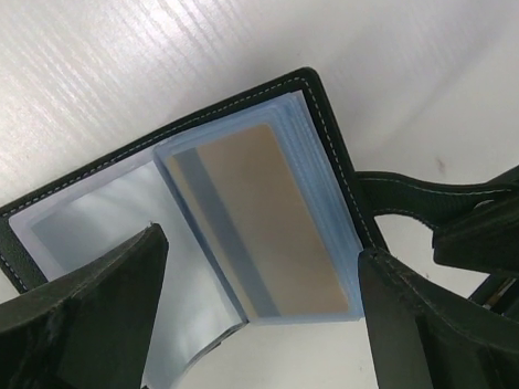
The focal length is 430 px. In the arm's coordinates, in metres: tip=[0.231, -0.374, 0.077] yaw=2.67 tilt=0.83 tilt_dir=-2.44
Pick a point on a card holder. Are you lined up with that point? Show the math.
Card holder: at (246, 181)
Spot straight below the gripper: (229, 236)
Offset right in the picture ≈ 0.002 m
Offset up in the picture ≈ 0.025 m
Picture right, in the arm's axes = (cos(yaw), sin(yaw)) = (cos(2.67), sin(2.67)) = (-0.891, 0.454)
Picture up, in the arm's axes = (-sin(yaw), cos(yaw)) = (-0.454, -0.891)
Move = offset right × picture right + offset up × picture up = 0.002 × (-0.891, 0.454) + 0.025 × (-0.454, -0.891) = (-0.013, -0.021) m
Target = tip + move = (0.231, -0.374) + (-0.013, -0.021) = (0.218, -0.395) m
Distance to move = √((-0.013)² + (-0.021)²) = 0.025 m
Lined up (within 0.02 m)? 0.025 ≥ 0.02, so no
